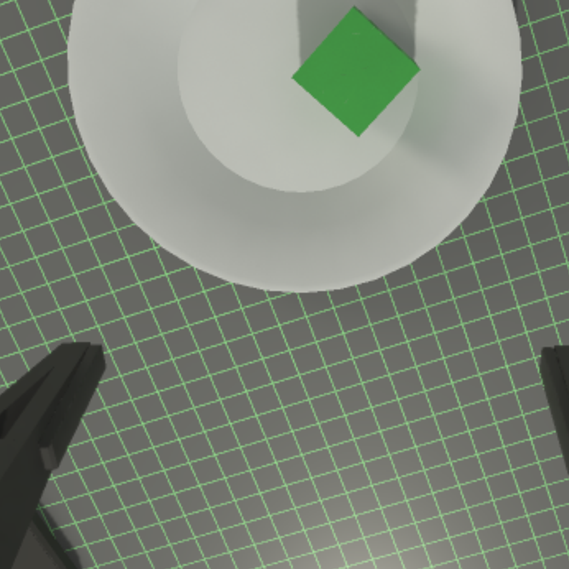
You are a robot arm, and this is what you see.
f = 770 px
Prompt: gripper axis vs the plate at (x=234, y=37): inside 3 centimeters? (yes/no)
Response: no

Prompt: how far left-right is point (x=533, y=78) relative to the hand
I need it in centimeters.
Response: right 6.4 centimeters

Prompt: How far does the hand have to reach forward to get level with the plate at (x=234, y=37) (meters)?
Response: 0.175 meters

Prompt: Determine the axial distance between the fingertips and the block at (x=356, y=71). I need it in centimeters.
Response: 14.2 centimeters

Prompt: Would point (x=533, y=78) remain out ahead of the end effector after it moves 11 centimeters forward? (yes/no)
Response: yes

